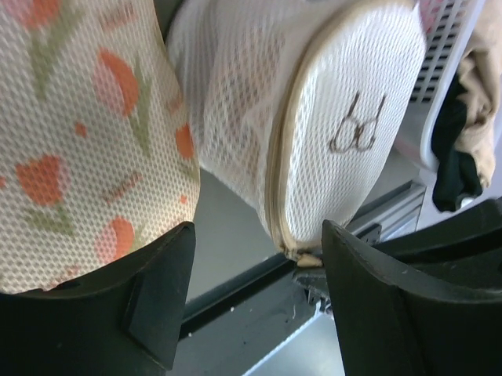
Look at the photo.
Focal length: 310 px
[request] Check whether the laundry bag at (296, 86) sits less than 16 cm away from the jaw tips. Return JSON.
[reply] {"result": true}
